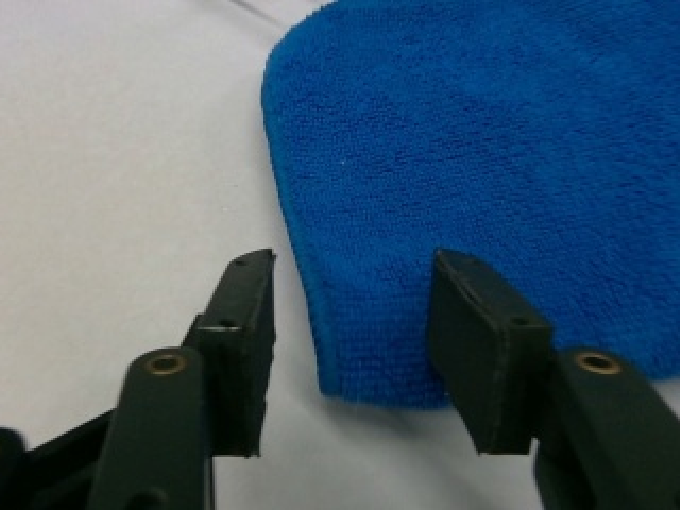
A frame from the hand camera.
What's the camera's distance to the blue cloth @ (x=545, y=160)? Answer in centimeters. Roughly 14.8 cm.
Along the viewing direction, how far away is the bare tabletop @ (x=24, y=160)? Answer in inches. Roughly 6.7 in.
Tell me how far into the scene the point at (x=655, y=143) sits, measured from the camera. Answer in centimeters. Roughly 15.0 cm.
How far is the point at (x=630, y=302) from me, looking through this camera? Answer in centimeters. Roughly 12.3 cm.
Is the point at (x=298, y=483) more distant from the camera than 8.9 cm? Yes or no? Yes.
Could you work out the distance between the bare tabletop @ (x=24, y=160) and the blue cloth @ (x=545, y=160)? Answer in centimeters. Roughly 18.7 cm.
